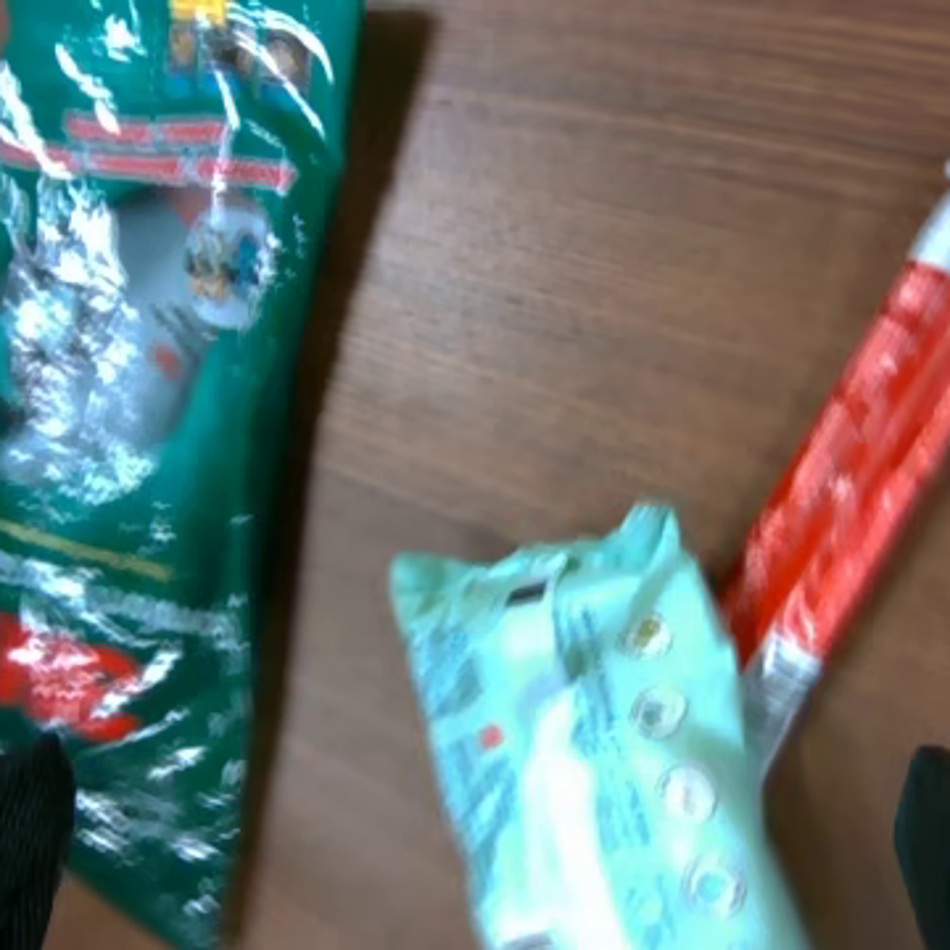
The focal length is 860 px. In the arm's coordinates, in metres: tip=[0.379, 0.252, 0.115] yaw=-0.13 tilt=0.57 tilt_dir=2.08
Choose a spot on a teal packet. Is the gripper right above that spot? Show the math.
Teal packet: pixel (566, 637)
Where the gripper would land: (642, 648)
Gap right in the image ≈ -0.016 m
Gap up in the image ≈ 0.001 m
Image right, in the arm's axes = (cos(yaw), sin(yaw)) = (cos(-0.13), sin(-0.13)) = (0.992, -0.130)
Image up, in the arm's axes = (-sin(yaw), cos(yaw)) = (0.130, 0.992)
Move = gap right × image right + gap up × image up = -0.016 × (0.992, -0.130) + 0.001 × (0.130, 0.992) = (-0.016, 0.003) m
Target = tip + move = (0.379, 0.252) + (-0.016, 0.003) = (0.363, 0.255) m
Distance to move = √((-0.016)² + 0.003²) = 0.016 m
Lined up (within 0.02 m)? 0.016 < 0.02, so yes
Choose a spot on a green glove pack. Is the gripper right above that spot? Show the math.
Green glove pack: pixel (167, 106)
Where the gripper would land: (642, 648)
Gap right in the image ≈ -0.137 m
Gap up in the image ≈ 0.141 m
Image right, in the arm's axes = (cos(yaw), sin(yaw)) = (cos(-0.13), sin(-0.13)) = (0.992, -0.130)
Image up, in the arm's axes = (-sin(yaw), cos(yaw)) = (0.130, 0.992)
Move = gap right × image right + gap up × image up = -0.137 × (0.992, -0.130) + 0.141 × (0.130, 0.992) = (-0.118, 0.158) m
Target = tip + move = (0.379, 0.252) + (-0.118, 0.158) = (0.261, 0.410) m
Distance to move = √((-0.118)² + 0.158²) = 0.197 m
Lined up (within 0.02 m)? 0.197 ≥ 0.02, so no
